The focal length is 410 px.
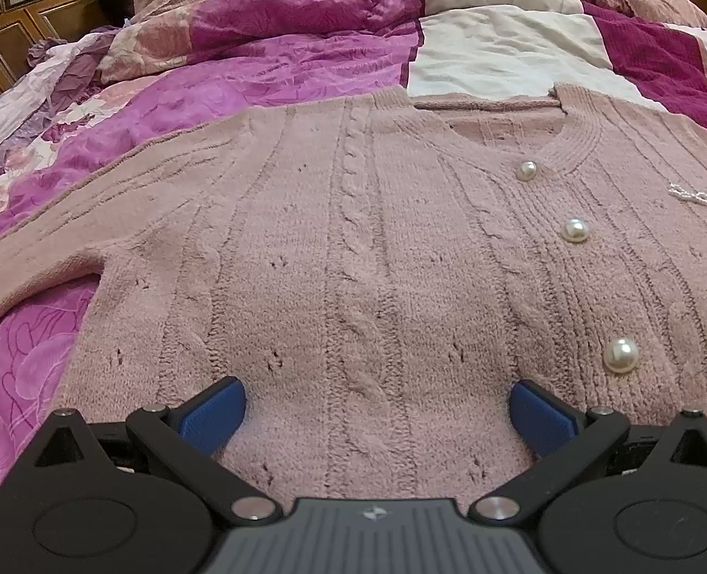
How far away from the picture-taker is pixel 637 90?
37.2 cm

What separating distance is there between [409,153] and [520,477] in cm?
22.8

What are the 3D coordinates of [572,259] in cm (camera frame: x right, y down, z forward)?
(9.5, -1.2, 16.1)

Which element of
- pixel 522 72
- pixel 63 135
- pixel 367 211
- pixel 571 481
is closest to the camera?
pixel 571 481

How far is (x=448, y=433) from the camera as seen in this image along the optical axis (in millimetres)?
124

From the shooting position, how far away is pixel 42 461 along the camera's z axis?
6.5 cm

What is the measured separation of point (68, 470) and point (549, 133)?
0.33 meters

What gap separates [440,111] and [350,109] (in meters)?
0.08

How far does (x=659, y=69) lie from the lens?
0.41 m

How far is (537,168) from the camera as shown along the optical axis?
222 millimetres

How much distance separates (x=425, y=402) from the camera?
13.2 centimetres

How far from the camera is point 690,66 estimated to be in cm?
39.5

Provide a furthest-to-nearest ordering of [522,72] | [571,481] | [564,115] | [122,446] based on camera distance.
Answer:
[522,72], [564,115], [122,446], [571,481]

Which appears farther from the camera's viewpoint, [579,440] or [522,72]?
[522,72]

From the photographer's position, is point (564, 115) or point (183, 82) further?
point (183, 82)

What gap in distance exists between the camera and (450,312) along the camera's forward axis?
0.511 feet

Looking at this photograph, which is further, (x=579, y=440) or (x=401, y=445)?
(x=401, y=445)

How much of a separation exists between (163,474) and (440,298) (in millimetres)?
120

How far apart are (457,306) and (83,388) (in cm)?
15.8

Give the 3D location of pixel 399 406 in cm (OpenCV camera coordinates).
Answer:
(1.5, 3.9, 13.2)

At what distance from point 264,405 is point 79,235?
0.608ft

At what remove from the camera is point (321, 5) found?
54.4 centimetres

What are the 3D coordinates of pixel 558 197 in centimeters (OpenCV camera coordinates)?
(10.9, -4.8, 19.8)
